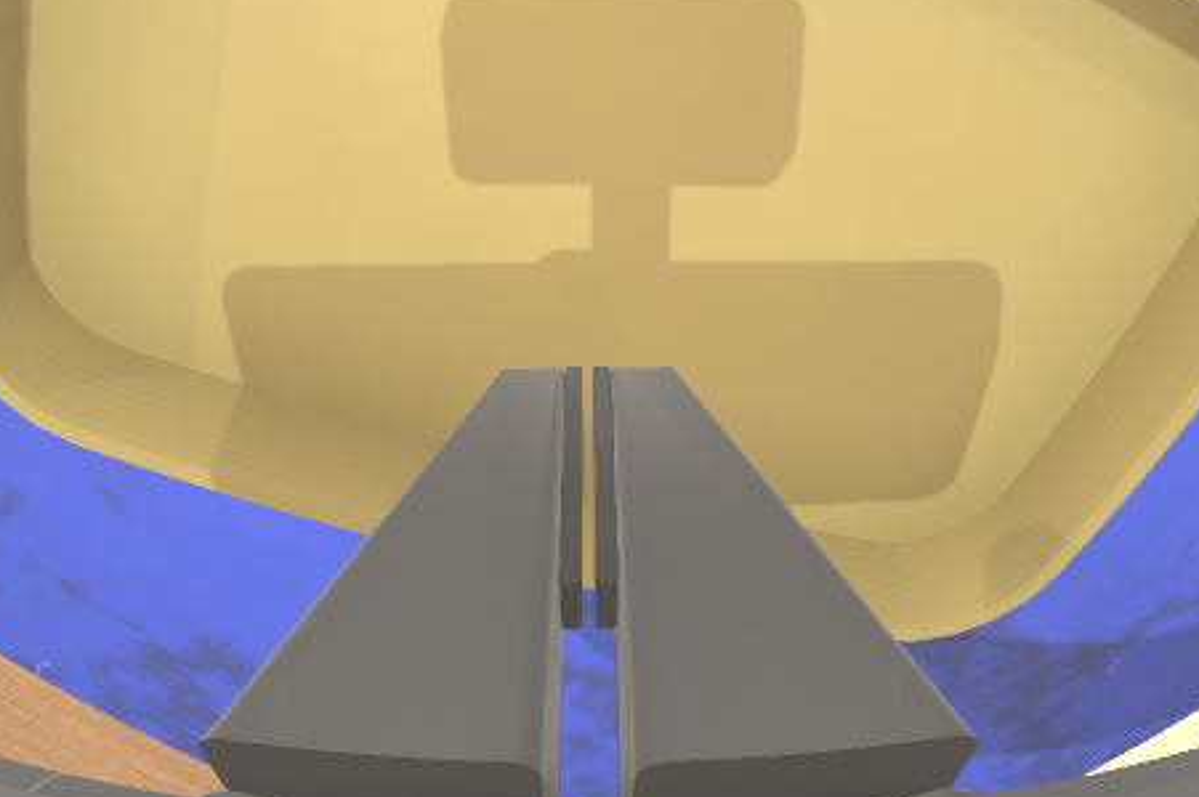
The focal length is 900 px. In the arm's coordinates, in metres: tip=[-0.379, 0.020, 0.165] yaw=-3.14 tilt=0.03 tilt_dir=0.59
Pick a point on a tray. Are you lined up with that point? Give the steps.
Tray: at (572, 102)
Spot straight below the gripper: (595, 107)
Gap right in the picture: about -0.004 m
Gap up in the picture: about 0.001 m
Picture right, in the arm's axes = (cos(yaw), sin(yaw)) = (cos(-3.14), sin(-3.14)) = (-1.000, -0.002)
Picture up, in the arm's axes = (-sin(yaw), cos(yaw)) = (0.002, -1.000)
Move = gap right * picture right + gap up * picture up = -0.004 * (-1.000, -0.002) + 0.001 * (0.002, -1.000) = (0.004, -0.001) m
Target = tip + move = (-0.379, 0.020) + (0.004, -0.001) = (-0.375, 0.019) m
Length of the move = sqrt(0.004^2 + (-0.001)^2) = 0.004 m
Lined up (within 0.02 m)? 0.004 < 0.02, so yes
